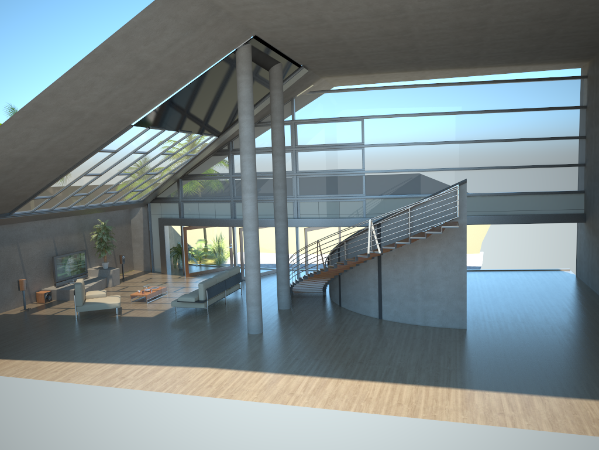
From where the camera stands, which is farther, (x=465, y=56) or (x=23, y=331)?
(x=465, y=56)

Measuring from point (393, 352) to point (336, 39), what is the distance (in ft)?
24.7

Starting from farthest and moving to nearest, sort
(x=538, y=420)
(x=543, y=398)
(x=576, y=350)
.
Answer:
(x=576, y=350) > (x=543, y=398) > (x=538, y=420)

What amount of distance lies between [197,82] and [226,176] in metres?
7.00

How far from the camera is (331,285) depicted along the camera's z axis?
15768 millimetres

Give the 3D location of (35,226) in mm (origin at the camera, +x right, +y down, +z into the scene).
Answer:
(-8613, 48, 16918)

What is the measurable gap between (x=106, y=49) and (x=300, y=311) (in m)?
8.53

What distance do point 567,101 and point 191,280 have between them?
1444 cm

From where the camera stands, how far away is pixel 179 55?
11.0 metres

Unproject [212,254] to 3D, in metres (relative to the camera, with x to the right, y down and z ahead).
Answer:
(-3.54, 1.19, 20.98)

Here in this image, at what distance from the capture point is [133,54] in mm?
10009

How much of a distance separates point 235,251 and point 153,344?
772cm

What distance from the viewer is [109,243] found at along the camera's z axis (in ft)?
62.3

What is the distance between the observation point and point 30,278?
16709 millimetres

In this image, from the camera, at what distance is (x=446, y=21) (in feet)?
37.5

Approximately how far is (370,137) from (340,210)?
2.71 m

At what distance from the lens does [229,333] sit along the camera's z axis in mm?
12873

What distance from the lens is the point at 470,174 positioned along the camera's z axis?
17546 mm

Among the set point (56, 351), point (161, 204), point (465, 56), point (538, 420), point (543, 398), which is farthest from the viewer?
point (161, 204)

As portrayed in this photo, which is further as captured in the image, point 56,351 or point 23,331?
point 23,331

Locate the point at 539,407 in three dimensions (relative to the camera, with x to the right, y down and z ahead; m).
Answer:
(3.89, 2.96, 8.43)

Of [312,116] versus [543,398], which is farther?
[312,116]

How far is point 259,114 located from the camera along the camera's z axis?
18075 mm
